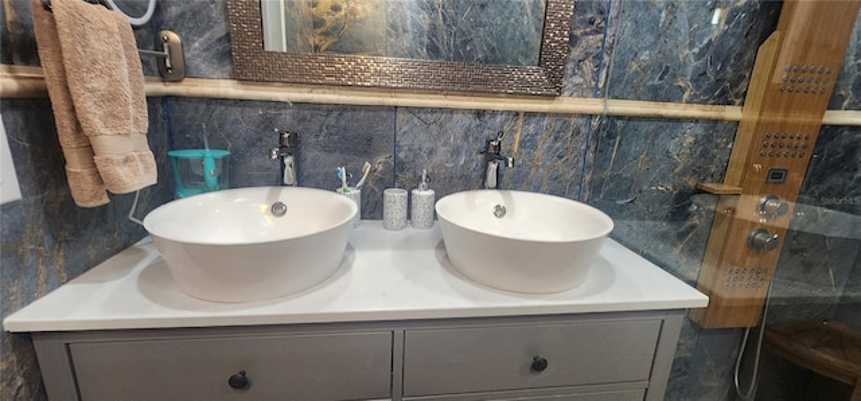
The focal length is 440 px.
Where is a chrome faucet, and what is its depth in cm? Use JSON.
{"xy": [285, 156], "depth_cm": 119.8}
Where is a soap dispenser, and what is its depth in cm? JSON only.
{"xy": [423, 205], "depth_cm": 128.1}
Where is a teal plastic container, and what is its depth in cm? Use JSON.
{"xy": [198, 171], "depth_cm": 118.2}
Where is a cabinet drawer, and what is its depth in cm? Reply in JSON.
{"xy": [519, 353], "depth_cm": 96.2}
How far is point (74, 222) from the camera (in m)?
0.922
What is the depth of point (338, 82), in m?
1.226
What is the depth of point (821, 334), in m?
1.368
